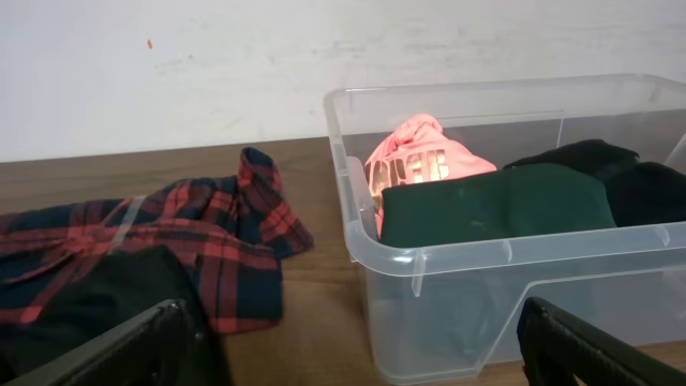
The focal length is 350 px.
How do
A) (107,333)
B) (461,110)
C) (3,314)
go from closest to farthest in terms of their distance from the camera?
(107,333) < (3,314) < (461,110)

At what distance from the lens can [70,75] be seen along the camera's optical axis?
53.0 centimetres

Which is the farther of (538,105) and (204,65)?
(204,65)

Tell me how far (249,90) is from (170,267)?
38.3 centimetres

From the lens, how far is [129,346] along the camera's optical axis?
0.075m

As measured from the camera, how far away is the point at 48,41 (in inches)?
19.92

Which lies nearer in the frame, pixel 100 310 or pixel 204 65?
pixel 100 310

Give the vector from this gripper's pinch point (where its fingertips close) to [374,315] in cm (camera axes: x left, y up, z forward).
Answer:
(-1.9, -4.2, 12.2)

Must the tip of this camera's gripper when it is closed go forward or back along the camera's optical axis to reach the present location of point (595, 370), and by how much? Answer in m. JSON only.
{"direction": "back", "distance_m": 0.032}

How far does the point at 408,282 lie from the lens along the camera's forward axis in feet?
0.596

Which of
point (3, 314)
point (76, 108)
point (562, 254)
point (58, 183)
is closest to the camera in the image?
point (562, 254)

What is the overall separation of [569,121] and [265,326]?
0.417 m

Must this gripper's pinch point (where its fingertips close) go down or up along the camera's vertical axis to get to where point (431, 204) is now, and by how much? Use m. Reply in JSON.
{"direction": "up", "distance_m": 0.025}

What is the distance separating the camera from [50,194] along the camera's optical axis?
1.582 ft

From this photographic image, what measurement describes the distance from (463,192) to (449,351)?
130mm

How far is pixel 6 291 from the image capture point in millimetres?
287

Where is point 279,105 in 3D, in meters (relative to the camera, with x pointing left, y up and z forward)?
(0.113, 0.150, 0.592)

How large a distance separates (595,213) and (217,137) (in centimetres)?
55.1

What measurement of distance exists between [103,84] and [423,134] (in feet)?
1.659

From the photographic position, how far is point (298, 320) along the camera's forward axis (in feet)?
0.976

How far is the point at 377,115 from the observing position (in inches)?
15.29

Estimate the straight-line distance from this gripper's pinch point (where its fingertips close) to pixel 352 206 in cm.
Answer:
10.1

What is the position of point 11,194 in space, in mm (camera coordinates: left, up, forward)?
(471, -1, 485)

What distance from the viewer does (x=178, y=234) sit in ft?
0.984

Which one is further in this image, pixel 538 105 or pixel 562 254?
pixel 538 105

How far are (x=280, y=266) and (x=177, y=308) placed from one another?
25.8 cm

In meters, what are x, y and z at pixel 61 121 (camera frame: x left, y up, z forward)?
(0.463, 0.117, 0.560)
